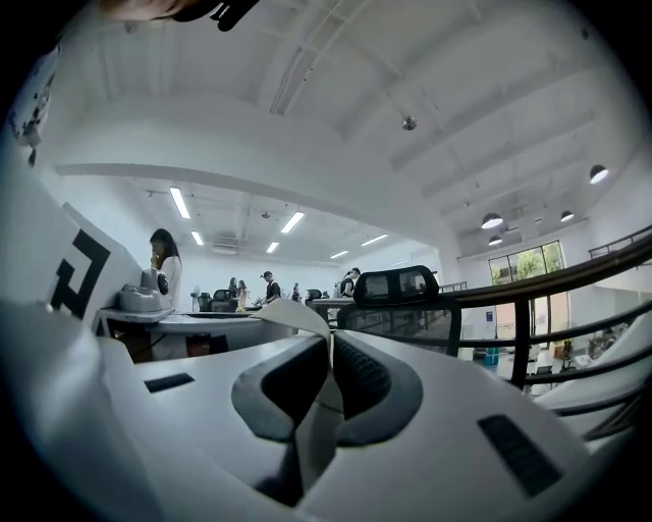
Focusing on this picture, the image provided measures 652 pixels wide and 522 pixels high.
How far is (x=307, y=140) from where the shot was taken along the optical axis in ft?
6.286

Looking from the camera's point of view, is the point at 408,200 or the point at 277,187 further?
the point at 408,200

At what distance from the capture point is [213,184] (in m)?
1.302

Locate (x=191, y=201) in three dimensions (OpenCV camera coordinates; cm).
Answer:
(-392.4, -156.9, 331.8)

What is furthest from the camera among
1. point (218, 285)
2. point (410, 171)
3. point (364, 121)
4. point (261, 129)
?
point (218, 285)

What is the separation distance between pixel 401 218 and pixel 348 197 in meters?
1.392

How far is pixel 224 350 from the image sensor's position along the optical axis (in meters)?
0.083

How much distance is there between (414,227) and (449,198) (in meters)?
2.073

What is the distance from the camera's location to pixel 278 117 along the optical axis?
1.710 metres

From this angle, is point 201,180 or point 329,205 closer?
point 201,180

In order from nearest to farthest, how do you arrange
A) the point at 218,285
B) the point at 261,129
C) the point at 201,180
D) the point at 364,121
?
the point at 201,180, the point at 261,129, the point at 364,121, the point at 218,285

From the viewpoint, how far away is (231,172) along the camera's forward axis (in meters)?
1.299

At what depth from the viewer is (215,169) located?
1206 mm

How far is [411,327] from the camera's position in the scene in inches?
23.20

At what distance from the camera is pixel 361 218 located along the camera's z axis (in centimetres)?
240.4

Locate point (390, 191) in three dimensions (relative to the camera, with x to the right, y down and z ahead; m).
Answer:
(1.224, -1.338, 2.873)

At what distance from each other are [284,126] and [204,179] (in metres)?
1.339

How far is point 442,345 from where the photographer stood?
0.498 m

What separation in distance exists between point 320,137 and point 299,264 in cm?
494.1

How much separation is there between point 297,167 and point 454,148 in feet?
10.802

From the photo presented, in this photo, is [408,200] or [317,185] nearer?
[317,185]

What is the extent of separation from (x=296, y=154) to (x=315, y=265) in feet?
16.659

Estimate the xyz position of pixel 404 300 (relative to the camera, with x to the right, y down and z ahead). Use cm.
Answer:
(32.8, 19.1, 62.7)
